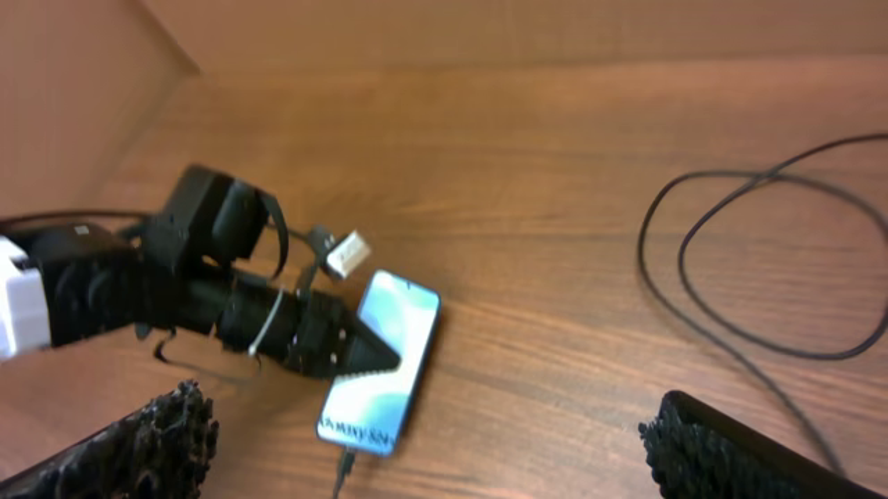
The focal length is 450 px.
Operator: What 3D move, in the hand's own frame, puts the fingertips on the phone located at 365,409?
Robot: left by 7.2 cm, then down by 24.2 cm, then forward by 24.8 cm
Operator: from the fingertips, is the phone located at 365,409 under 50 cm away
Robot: yes
